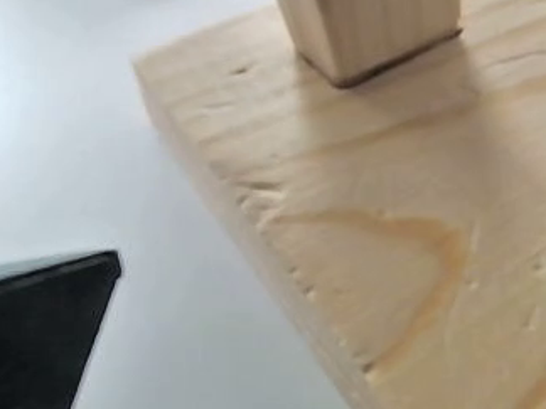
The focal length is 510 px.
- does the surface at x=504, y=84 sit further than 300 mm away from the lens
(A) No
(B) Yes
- (A)
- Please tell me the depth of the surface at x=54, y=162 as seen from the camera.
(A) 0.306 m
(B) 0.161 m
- (B)
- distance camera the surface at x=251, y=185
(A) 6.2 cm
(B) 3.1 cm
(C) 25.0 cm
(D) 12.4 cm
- (D)
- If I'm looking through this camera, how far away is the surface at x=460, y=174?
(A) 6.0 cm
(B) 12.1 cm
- (B)
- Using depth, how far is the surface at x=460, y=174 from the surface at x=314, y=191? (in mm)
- 36 mm
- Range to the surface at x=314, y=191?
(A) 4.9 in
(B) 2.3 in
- (A)
